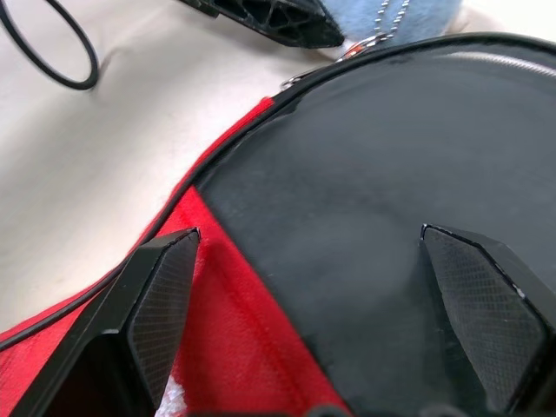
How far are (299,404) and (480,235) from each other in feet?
0.20

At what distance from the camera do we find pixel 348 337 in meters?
0.10

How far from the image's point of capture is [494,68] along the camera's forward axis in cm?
13.5

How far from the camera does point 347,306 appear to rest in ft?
0.33

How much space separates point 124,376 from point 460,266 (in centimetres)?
7.8

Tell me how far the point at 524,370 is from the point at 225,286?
0.07 meters

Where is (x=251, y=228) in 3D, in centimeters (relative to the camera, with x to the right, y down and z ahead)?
(-0.7, 0.7, 11.3)

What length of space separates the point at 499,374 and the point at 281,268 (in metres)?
0.06

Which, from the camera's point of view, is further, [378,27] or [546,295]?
[378,27]

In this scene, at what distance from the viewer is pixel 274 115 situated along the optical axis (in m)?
0.13

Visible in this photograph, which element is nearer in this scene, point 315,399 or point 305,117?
point 315,399

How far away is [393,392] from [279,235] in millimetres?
54

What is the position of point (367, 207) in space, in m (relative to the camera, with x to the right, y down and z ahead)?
(0.032, 0.000, 0.116)

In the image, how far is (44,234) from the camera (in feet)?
0.45

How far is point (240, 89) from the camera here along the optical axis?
16.8 cm

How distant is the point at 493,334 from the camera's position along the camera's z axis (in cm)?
6.9

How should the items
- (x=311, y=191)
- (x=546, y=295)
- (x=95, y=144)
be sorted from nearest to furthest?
(x=546, y=295) < (x=311, y=191) < (x=95, y=144)

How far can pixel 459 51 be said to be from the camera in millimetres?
140

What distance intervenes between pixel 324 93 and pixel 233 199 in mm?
54

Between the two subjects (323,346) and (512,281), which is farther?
(323,346)

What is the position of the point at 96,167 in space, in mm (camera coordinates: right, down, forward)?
(-80, -19, 155)

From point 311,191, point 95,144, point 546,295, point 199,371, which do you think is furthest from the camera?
point 95,144

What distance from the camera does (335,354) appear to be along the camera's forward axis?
0.09 m
